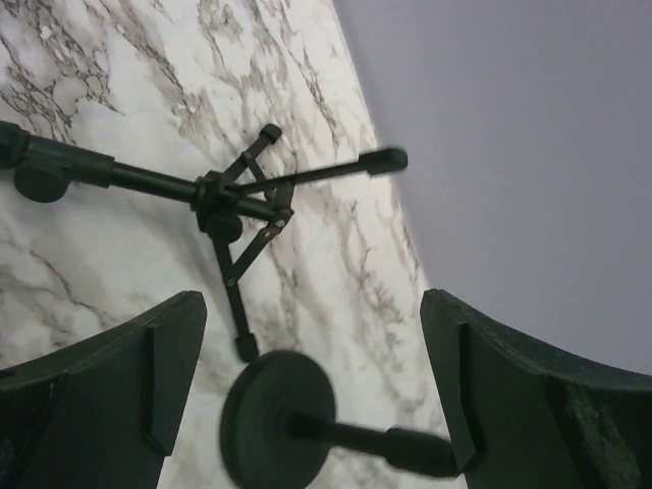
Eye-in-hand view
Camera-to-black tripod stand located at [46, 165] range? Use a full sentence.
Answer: Seen from the camera, the black tripod stand located at [46, 165] lies at a depth of 19.3 centimeters.
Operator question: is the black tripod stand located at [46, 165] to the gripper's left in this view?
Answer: Yes.
